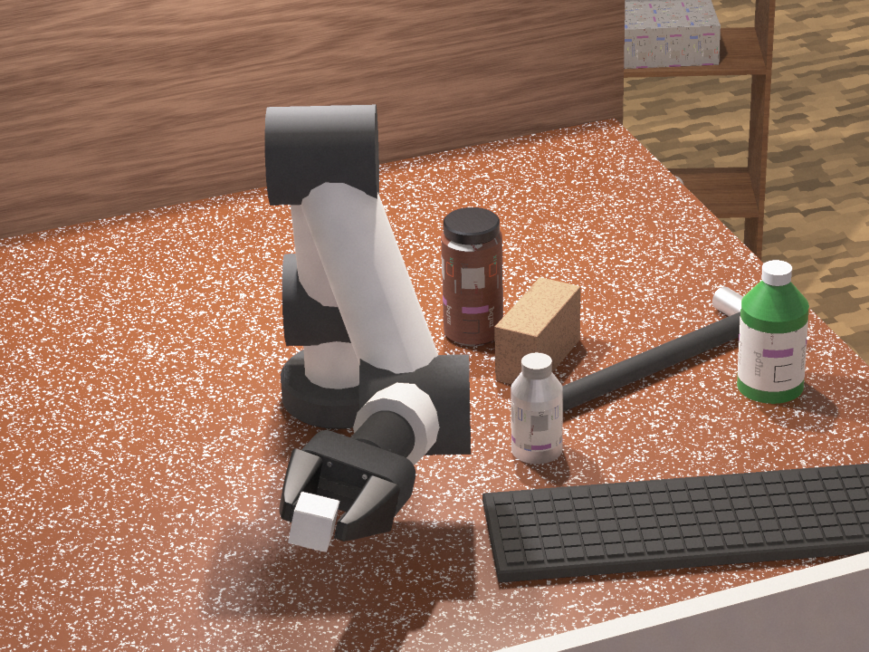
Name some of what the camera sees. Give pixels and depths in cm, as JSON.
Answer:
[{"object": "jar", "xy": [472, 275], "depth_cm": 250.0}, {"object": "keyboard", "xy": [679, 522], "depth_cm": 223.9}]

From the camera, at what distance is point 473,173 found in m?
2.899

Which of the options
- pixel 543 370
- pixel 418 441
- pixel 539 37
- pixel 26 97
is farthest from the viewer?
pixel 539 37

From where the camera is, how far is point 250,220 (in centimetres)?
281.0

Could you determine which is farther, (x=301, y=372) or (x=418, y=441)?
(x=301, y=372)

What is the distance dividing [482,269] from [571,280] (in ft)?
0.662

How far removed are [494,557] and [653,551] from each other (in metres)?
0.149

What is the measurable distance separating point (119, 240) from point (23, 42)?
263mm

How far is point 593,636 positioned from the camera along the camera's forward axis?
75.39 inches

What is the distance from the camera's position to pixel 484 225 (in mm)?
2490

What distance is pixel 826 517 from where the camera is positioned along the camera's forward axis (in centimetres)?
224.0

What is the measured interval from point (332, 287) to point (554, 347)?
34.8 cm

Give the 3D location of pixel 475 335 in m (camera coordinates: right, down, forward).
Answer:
(0.045, 0.010, 2.539)

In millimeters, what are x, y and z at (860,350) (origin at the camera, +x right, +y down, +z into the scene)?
(782, 46, 4298)

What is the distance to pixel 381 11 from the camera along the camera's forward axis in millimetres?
2822

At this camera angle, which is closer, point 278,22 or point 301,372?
point 301,372

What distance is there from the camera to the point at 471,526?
2.271 meters

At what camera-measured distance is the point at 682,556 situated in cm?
219.9
